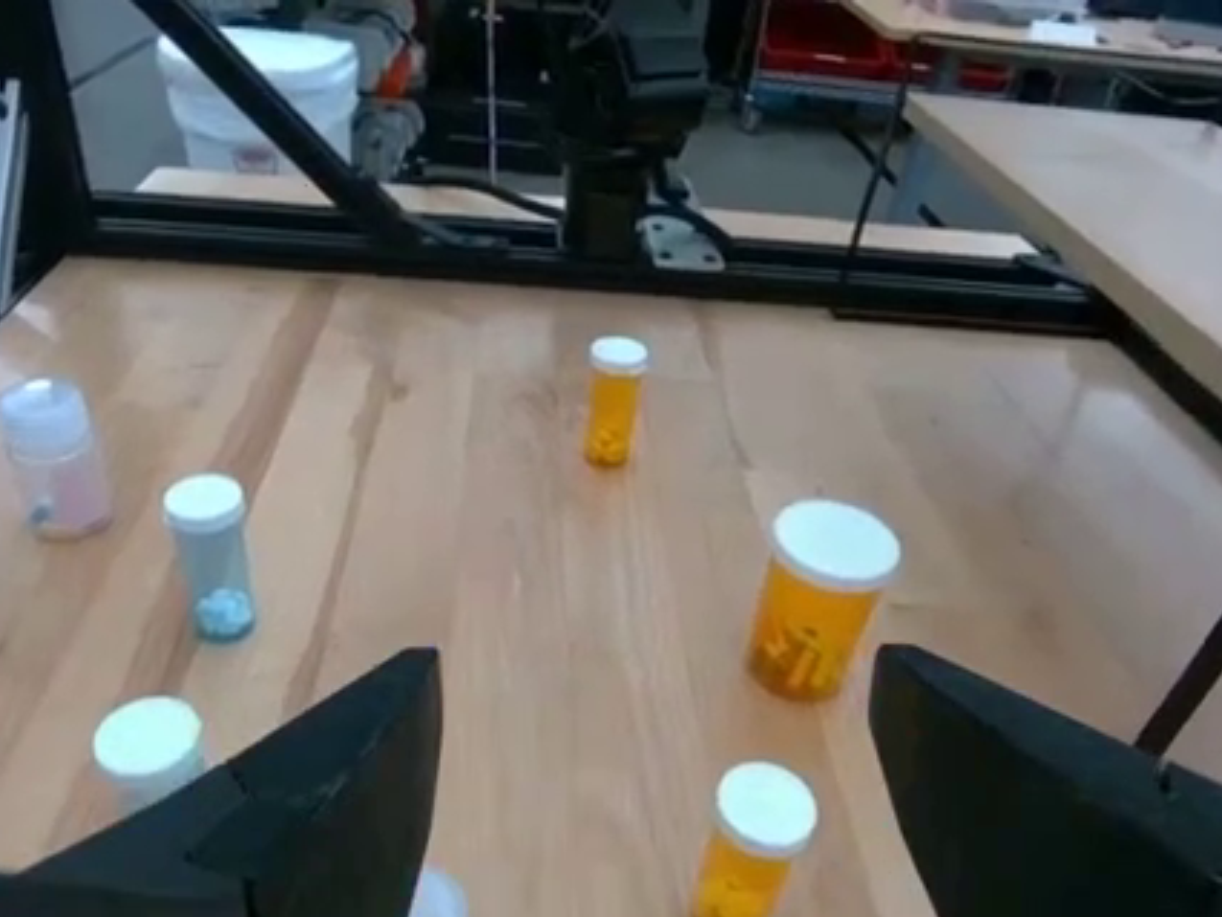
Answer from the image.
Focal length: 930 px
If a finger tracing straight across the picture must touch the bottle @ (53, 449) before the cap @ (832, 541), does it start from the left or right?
Left.
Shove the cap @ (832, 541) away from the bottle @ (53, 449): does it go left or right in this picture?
Right.
